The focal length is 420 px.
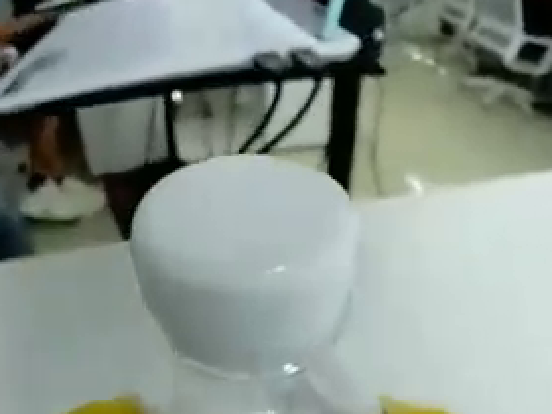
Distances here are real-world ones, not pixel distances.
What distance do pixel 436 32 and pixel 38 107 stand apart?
414.1 centimetres

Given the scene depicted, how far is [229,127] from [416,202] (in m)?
1.71

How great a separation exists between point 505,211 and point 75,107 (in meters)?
0.38

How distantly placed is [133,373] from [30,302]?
10.8 cm

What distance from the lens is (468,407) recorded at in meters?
0.21

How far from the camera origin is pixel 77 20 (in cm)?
40.8

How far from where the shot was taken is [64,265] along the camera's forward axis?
30.1cm

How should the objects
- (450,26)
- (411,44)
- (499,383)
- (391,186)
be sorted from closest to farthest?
(499,383) → (391,186) → (450,26) → (411,44)

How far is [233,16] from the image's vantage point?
0.34 meters

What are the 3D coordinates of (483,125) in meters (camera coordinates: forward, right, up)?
(2.406, 1.329, 0.527)

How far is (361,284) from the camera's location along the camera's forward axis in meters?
0.29

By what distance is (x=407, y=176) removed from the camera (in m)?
1.90

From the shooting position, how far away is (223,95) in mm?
2194

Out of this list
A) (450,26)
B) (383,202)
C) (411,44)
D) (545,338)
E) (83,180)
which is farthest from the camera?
(411,44)

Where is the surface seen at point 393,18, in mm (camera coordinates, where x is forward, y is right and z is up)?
(3888, 1218, 1939)

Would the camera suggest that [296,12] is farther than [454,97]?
No

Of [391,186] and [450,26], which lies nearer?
[391,186]

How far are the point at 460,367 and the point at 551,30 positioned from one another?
2.87 meters

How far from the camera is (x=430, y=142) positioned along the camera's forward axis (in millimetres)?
2164

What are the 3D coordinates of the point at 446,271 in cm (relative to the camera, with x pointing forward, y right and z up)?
(30.6, 13.4, -4.9)

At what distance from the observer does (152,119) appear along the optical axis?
5.142 ft

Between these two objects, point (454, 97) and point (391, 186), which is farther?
point (454, 97)

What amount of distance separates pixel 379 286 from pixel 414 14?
4214 mm
